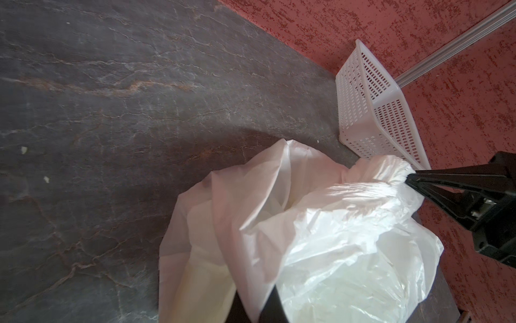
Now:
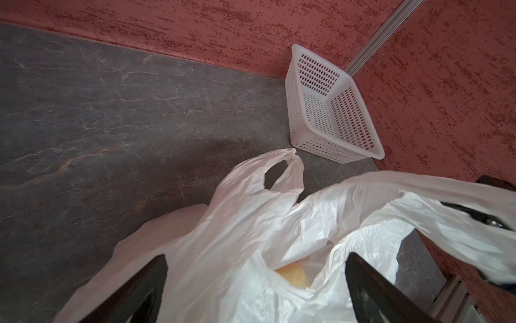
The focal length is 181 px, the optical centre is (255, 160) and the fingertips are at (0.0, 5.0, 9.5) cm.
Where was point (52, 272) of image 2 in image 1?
[116, 198]
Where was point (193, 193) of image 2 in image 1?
[253, 157]
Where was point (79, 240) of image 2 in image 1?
[145, 171]
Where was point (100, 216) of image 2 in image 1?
[166, 152]
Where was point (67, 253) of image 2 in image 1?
[132, 181]
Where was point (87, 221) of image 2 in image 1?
[154, 153]
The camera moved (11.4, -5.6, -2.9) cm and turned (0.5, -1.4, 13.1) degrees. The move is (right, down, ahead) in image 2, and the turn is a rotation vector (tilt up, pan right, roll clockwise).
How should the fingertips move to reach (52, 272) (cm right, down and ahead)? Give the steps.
Same point in image 1: (116, 198)
Lens distortion: small
With the camera's turn undone = (116, 198) rotated by (-0.5, 1.4, -13.1) degrees = (135, 229)
Parallax in x = 135 − 52 = 83 px
Pixels from centre = 135 − 255 = -120 px
Depth = (focal length × move right − pixels from centre × move ahead) / parallax = (181 × 11.4 − (-120) × (-2.9)) / 83 = (2063.4 − 348) / 83 = 1715.4 / 83 = 20.7 cm
Right of the camera ≈ -23.3 cm
Down from the camera ≈ 12.1 cm
From the fingertips = (right, down, depth) − fingertips = (-23.3, 12.1, 20.7) − (0.0, 5.0, 9.5) = (-23.3, 7.1, 11.2) cm
Is that point where the fingertips would close? no
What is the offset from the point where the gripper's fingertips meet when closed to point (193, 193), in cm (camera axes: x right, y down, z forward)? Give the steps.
Same point in image 1: (253, 157)
Lens distortion: small
With the camera's turn undone = (253, 157) rotated by (-0.5, 1.4, -13.1) degrees = (257, 159)
Parallax in x = 257 − 193 = 64 px
Pixels from centre = 257 − 255 = 2 px
Depth = (focal length × move right − pixels from centre × move ahead) / parallax = (181 × 11.4 − 2 × (-2.9)) / 64 = (2063.4 − (-5.8)) / 64 = 2069.2 / 64 = 32.3 cm
Right of the camera ≈ -11.2 cm
Down from the camera ≈ 5.5 cm
From the fingertips = (right, down, depth) − fingertips = (-11.2, 5.5, 32.3) − (0.0, 5.0, 9.5) = (-11.2, 0.5, 22.8) cm
Is that point where the fingertips would close? no
